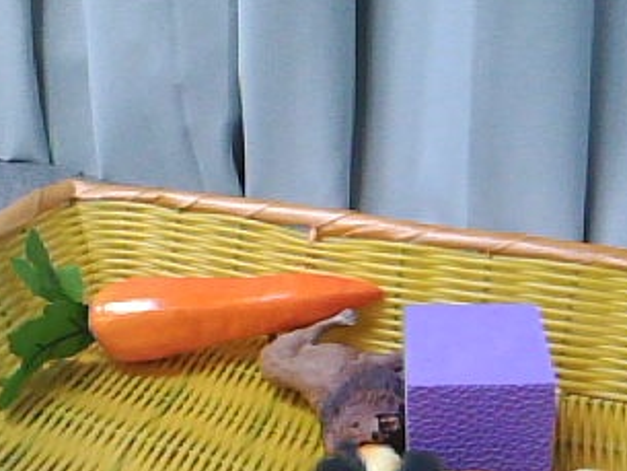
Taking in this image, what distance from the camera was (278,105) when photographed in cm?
67.9

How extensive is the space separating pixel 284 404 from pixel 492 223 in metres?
0.254

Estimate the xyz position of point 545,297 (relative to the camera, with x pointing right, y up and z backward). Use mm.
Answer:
(113, -30, -482)

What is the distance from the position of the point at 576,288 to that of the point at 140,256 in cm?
23.3

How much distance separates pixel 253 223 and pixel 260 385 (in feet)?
0.298

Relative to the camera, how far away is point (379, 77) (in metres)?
0.679

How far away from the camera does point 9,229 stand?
51.7cm

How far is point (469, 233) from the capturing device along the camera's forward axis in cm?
50.2

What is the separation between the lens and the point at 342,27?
65.7 centimetres

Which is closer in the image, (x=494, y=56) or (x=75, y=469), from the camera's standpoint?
(x=75, y=469)

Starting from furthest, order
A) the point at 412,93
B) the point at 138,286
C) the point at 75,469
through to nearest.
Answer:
the point at 412,93 > the point at 138,286 > the point at 75,469

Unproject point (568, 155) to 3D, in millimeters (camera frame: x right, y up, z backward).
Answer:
(165, 52, -644)

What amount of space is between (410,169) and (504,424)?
32.6 cm

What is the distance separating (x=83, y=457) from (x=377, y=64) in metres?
0.349

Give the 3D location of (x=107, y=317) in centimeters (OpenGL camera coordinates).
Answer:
(-9.7, -3.9, -48.1)

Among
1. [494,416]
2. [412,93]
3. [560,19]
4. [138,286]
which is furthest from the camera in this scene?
[412,93]

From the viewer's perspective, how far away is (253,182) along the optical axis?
28.07 inches

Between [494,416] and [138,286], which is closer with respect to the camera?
[494,416]

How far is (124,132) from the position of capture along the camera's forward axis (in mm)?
724

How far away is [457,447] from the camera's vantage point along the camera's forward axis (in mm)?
398

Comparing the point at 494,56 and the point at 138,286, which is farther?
the point at 494,56

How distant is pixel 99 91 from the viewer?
0.714m
